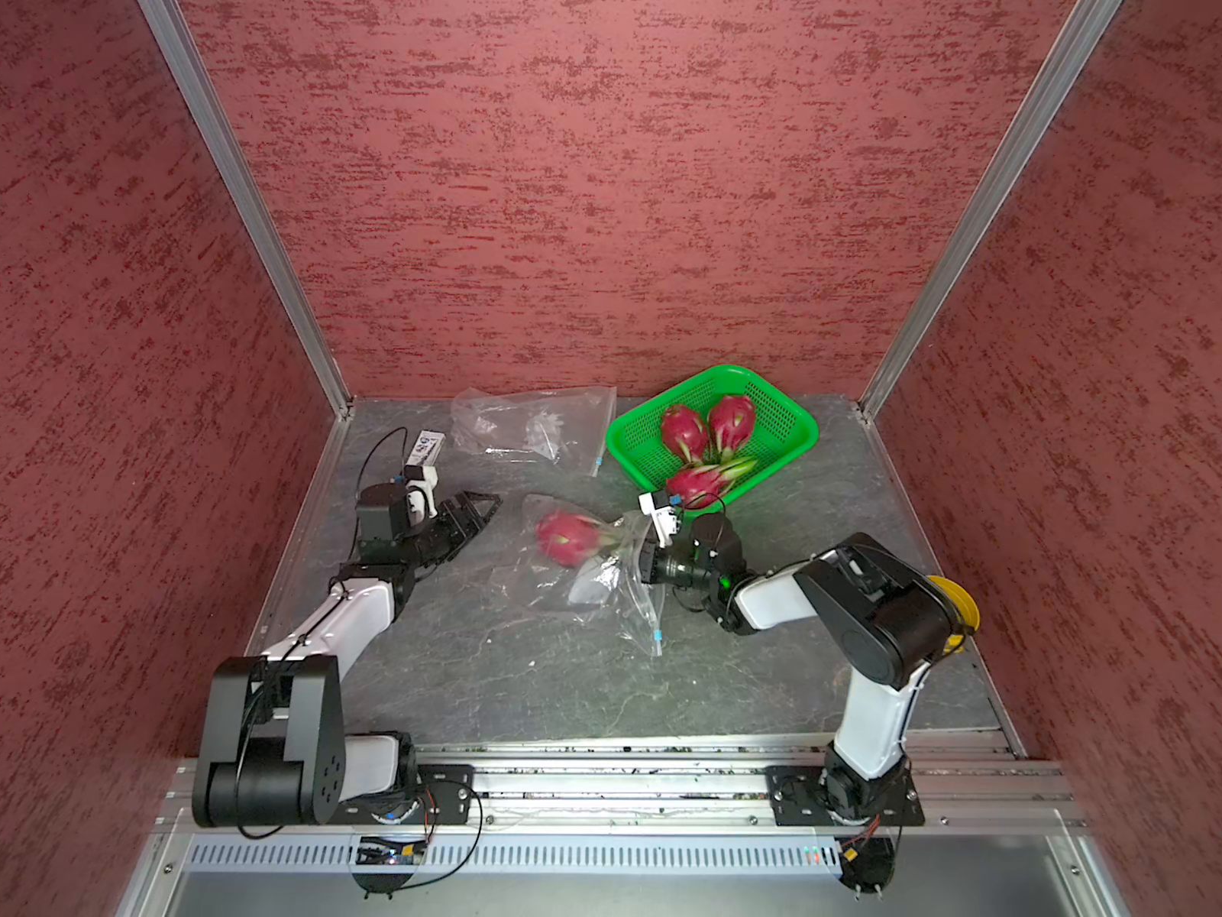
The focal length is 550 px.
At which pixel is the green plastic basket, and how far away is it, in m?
(784, 429), 1.127 m
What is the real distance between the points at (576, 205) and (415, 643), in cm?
76.1
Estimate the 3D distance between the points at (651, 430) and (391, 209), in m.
0.624
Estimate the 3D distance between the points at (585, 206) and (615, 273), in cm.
13.6
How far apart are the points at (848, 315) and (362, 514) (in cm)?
96.3
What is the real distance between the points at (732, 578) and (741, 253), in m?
0.571
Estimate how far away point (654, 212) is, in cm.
92.5
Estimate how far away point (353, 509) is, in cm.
105.6
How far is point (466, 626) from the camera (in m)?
0.910
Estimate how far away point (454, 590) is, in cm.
95.2
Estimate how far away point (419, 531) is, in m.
0.750
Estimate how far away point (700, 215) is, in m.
0.926
